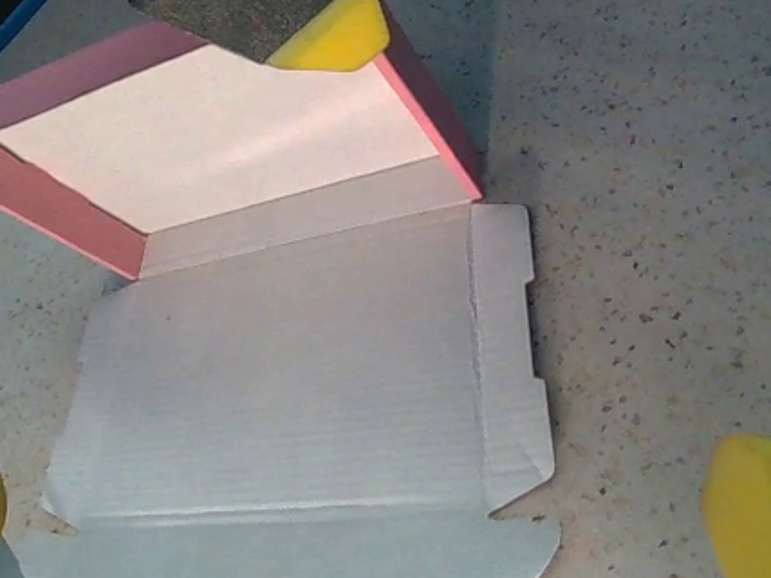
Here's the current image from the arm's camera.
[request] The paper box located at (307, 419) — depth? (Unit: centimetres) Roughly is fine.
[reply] 29
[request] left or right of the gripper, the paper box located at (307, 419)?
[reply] left
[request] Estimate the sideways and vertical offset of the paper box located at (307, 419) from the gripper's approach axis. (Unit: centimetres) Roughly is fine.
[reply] left by 2, down by 13
